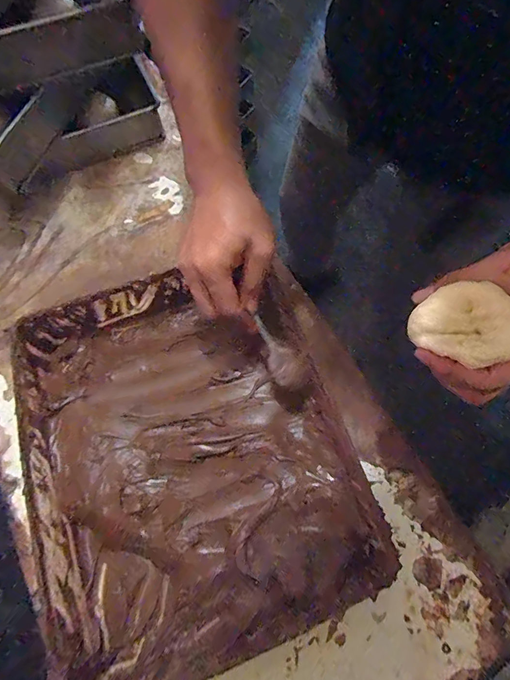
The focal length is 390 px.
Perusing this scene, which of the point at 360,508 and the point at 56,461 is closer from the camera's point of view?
the point at 360,508

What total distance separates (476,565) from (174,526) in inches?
11.62

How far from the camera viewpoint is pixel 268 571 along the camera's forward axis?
0.343 meters

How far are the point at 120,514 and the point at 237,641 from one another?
5.92 inches

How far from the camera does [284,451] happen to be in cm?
38.6

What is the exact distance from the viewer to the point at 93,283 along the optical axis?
51.0cm

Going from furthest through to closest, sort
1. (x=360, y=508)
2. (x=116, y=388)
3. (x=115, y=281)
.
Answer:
(x=115, y=281)
(x=116, y=388)
(x=360, y=508)

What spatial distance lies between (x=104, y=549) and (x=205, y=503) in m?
0.106

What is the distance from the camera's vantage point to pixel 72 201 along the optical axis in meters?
0.564

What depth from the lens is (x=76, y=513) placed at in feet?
1.264

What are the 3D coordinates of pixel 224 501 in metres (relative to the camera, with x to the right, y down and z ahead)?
(-0.028, 0.155, 0.375)

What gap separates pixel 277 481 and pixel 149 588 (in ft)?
0.504

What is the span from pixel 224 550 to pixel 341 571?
4.16 inches

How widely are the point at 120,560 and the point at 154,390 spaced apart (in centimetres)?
16.3

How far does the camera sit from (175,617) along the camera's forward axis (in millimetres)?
362

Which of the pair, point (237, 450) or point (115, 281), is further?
point (115, 281)

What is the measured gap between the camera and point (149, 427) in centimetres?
40.6

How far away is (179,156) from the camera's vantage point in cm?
58.3

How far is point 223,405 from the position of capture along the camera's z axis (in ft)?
1.352

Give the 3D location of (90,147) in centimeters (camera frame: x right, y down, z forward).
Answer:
(-22.7, -26.9, 56.2)

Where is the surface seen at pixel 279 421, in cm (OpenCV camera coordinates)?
(2.6, 8.4, 39.8)

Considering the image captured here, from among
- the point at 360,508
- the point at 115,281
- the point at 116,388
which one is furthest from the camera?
the point at 115,281

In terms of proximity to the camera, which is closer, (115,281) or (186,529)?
(186,529)
